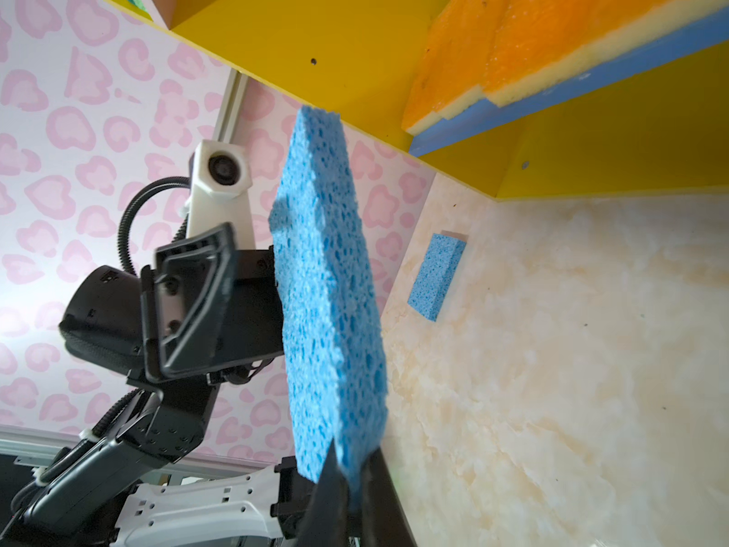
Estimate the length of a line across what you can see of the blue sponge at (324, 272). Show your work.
True span ≈ 11.2 cm
Opposite edges: (306, 107), (349, 487)
Span in pixels = √((349 - 306)² + (487 - 107)²) = 382 px
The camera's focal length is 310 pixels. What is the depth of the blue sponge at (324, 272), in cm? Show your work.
Distance from the camera = focal length × true span / span in pixels = 310 × 11.2 / 382 = 9.1 cm
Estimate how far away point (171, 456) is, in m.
0.278
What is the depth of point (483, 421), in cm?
32.4
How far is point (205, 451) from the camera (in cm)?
72.0
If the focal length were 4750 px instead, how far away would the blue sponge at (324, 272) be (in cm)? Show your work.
Distance from the camera = focal length × true span / span in pixels = 4750 × 11.2 / 382 = 139.3 cm
